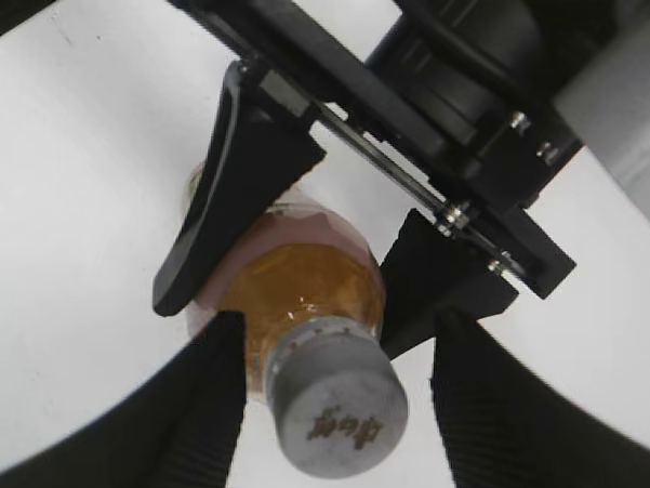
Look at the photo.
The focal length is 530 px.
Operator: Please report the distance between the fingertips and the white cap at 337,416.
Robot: 1.4 cm.
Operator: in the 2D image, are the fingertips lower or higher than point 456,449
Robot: Higher.
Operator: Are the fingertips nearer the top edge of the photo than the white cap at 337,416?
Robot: Yes.
